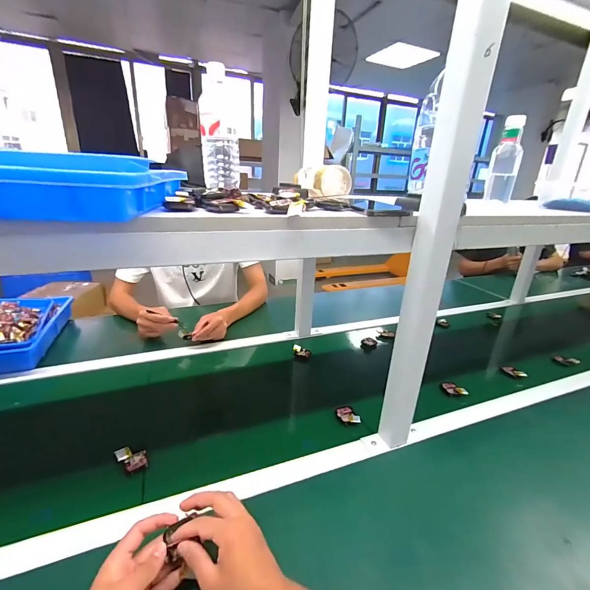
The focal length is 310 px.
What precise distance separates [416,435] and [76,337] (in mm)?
992

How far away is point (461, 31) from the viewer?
0.364 meters

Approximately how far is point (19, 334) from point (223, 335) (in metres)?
0.463

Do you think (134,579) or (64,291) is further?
(64,291)

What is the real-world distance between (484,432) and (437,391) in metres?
0.126

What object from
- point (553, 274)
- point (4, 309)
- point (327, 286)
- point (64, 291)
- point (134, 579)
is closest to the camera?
point (134, 579)

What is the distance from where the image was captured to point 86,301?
2189 mm

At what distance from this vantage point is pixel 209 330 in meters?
0.845

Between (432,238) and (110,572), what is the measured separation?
21.33 inches

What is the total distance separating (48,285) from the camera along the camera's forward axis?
2.195 m

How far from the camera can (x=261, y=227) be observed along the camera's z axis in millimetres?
395

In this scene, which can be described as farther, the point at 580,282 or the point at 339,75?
the point at 339,75

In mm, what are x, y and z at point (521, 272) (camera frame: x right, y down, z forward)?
(858, -87, 1186)

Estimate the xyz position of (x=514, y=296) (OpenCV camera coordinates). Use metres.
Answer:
(0.838, 0.005, 1.198)

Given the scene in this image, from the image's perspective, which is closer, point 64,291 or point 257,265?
point 257,265

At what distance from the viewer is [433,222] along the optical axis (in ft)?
1.418

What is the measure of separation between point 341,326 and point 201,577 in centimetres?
69.0

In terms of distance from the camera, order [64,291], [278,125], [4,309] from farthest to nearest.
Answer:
1. [278,125]
2. [64,291]
3. [4,309]

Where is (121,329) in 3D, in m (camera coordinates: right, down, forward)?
(-0.567, 0.111, 1.021)

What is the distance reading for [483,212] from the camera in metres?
0.794

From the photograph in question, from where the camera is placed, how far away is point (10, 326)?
731mm

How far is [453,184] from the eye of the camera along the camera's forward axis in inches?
16.17

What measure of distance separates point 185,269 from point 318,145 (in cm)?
60.1
